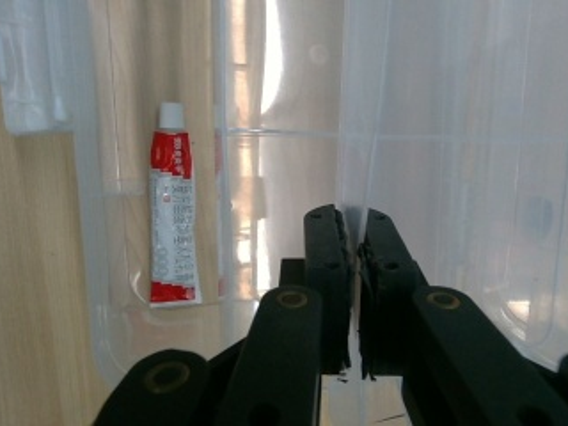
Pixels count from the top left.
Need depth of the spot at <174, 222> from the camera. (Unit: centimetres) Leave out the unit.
25.4
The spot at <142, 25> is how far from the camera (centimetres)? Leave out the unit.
24.9
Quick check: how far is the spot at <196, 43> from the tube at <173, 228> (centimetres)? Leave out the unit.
12.3
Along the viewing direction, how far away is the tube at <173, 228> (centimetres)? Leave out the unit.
25.5
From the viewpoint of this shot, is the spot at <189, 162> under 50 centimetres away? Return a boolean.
true
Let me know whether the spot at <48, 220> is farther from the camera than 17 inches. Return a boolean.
false
